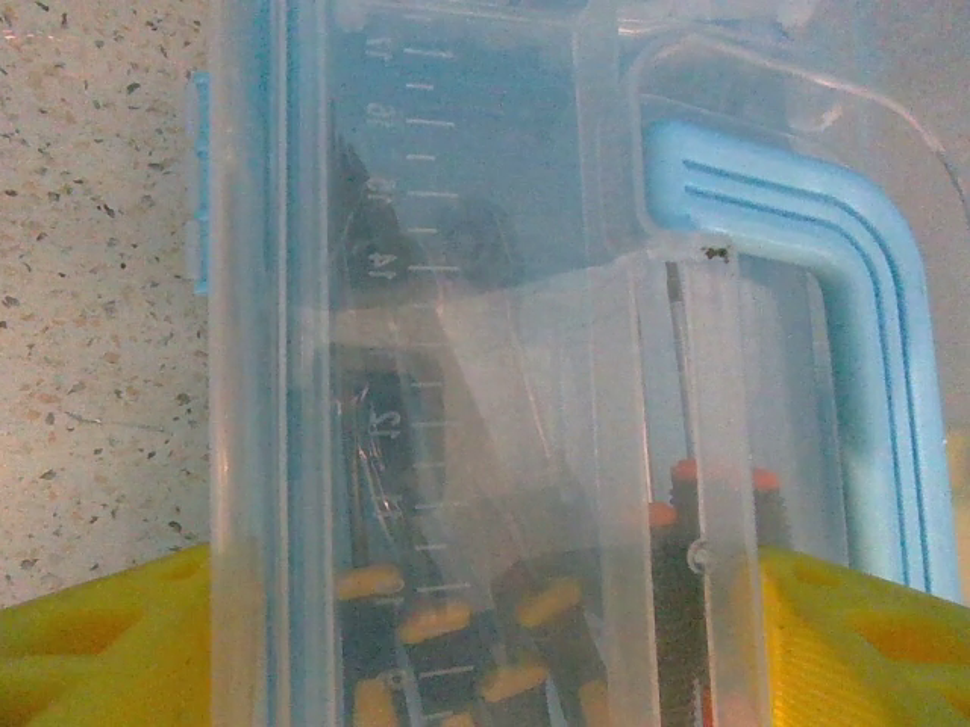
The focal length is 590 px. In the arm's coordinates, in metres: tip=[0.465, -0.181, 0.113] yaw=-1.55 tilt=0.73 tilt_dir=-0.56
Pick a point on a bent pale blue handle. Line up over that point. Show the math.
Bent pale blue handle: pixel (807, 212)
Going straight down, the gripper lands at: (351, 504)
Offset right in the image ≈ 0.046 m
Offset up in the image ≈ 0.059 m
Image right, in the arm's axes = (cos(yaw), sin(yaw)) = (cos(-1.55), sin(-1.55)) = (0.021, -1.000)
Image up, in the arm's axes = (-sin(yaw), cos(yaw)) = (1.000, 0.021)
Move = offset right × image right + offset up × image up = 0.046 × (0.021, -1.000) + 0.059 × (1.000, 0.021) = (0.060, -0.045) m
Goal = tip + move = (0.465, -0.181) + (0.060, -0.045) = (0.525, -0.226) m
Length of the move = √(0.060² + (-0.045)²) = 0.075 m
Lined up before the move (within 0.02 m)? 0.075 ≥ 0.02, so no
